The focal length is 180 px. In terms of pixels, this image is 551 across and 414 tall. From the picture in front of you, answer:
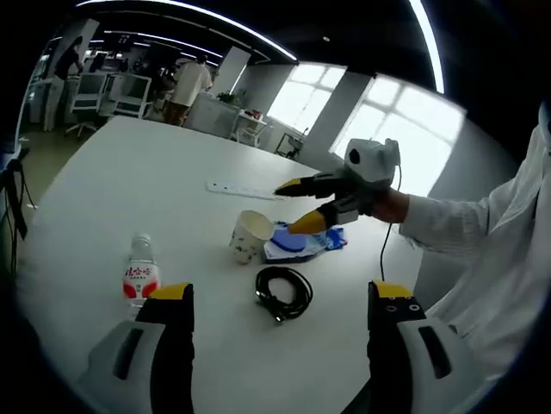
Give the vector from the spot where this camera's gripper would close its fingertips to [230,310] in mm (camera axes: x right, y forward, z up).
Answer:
(-72, 103, -103)

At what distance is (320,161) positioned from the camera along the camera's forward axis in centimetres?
304.5

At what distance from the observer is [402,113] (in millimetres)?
2005

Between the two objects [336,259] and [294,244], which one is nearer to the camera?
[294,244]

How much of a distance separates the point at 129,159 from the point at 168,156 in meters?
0.143

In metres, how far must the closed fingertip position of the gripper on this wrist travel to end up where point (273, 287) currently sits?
0.207

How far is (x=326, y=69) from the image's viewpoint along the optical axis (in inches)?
120.73

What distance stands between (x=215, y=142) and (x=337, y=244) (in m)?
0.740

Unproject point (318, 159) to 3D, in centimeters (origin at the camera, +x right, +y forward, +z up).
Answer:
(64.8, 308.1, 79.9)

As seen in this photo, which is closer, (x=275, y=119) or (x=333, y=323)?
(x=333, y=323)

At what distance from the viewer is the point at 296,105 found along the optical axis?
144.01 inches

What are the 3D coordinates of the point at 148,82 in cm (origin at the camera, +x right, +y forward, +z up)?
(-159.8, 134.8, 148.0)

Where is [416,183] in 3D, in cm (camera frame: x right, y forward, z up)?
(178.2, 189.9, 29.3)

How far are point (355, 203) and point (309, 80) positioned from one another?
4306 millimetres

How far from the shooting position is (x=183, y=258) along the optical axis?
0.851 feet

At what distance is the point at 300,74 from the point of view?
3647 millimetres

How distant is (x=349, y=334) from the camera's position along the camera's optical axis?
0.274 meters

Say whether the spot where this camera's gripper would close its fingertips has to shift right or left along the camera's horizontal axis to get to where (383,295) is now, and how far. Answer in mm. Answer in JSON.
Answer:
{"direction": "right", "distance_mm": 62}

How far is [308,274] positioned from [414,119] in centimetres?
276.0

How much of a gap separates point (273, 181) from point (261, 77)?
5.708 metres

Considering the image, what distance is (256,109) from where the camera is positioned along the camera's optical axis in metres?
4.751

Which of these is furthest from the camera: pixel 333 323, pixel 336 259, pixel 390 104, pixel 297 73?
pixel 297 73

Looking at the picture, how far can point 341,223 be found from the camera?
9.57 inches

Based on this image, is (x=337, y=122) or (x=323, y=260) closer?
(x=323, y=260)

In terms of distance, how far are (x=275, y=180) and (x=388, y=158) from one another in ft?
1.991

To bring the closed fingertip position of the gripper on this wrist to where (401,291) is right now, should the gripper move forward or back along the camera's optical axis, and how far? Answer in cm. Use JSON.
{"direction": "back", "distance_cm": 4.0}

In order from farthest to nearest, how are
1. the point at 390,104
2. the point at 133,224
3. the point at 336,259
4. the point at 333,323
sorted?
the point at 390,104
the point at 336,259
the point at 333,323
the point at 133,224
